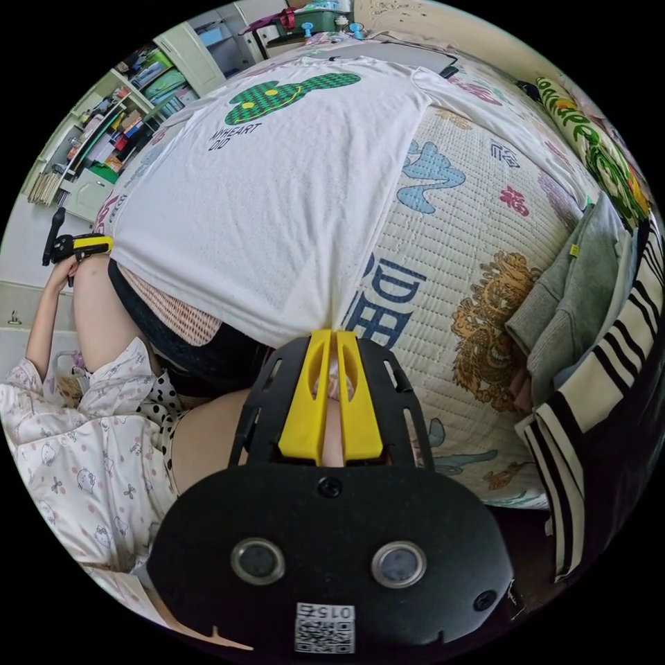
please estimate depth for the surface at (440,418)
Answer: Roughly 0.188 m.
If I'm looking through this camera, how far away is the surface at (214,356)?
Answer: Roughly 0.240 m.
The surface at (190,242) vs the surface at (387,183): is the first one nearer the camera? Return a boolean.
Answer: False
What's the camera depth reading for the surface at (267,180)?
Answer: Roughly 0.207 m.
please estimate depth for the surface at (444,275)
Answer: Roughly 0.187 m.
